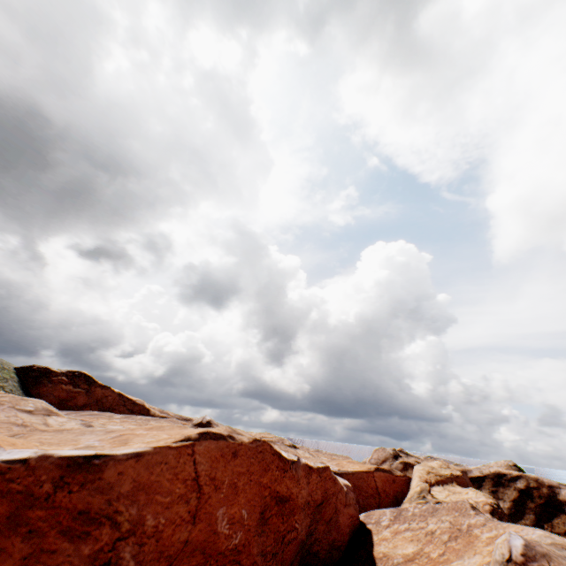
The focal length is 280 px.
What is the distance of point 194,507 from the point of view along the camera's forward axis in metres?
12.1

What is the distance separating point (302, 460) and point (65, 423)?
1606 cm

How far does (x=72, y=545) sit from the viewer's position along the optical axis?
9.39m

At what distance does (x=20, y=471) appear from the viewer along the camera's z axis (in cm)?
919

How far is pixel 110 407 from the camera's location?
163 feet

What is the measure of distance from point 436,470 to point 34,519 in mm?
43923

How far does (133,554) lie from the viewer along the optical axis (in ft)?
33.7

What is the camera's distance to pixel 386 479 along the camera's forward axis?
35375 mm

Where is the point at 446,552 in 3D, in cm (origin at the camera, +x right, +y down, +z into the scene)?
(1043, 1722, 1809)

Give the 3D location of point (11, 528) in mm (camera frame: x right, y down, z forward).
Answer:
(-8598, 7784, 8977)

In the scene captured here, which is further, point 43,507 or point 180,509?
point 180,509

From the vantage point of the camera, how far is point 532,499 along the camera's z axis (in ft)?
120

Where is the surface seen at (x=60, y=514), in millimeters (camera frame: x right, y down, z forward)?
(-7387, 7680, 9398)

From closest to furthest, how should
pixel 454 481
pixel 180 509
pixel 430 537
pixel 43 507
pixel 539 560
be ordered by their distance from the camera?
1. pixel 43 507
2. pixel 180 509
3. pixel 539 560
4. pixel 430 537
5. pixel 454 481

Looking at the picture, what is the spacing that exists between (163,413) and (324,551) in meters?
45.9

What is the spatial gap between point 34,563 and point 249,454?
8.62m

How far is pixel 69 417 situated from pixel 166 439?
12.8 metres

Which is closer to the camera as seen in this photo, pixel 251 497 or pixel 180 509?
pixel 180 509

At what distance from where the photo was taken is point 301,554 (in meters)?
18.6

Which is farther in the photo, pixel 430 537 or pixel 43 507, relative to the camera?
pixel 430 537

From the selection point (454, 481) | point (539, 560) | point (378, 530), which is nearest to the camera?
point (539, 560)

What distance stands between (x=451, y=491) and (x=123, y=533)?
38.1 m

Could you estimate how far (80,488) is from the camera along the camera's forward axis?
9.63m
